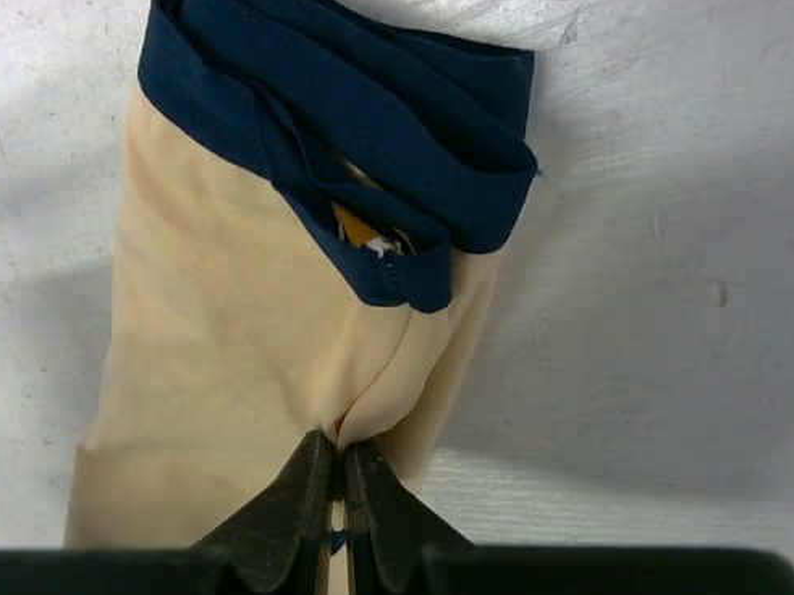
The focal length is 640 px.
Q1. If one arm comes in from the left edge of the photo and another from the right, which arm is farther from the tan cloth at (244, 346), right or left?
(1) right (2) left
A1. 1

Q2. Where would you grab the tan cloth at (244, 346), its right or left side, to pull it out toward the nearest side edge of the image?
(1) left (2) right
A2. 1

